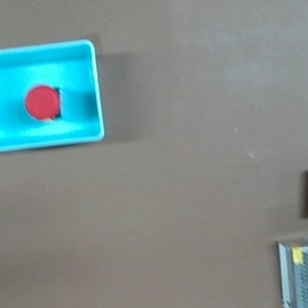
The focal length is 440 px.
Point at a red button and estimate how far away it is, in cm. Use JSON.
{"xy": [42, 103], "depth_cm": 47.9}
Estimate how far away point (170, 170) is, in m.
0.571
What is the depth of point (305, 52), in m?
0.550
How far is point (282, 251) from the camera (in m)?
0.577
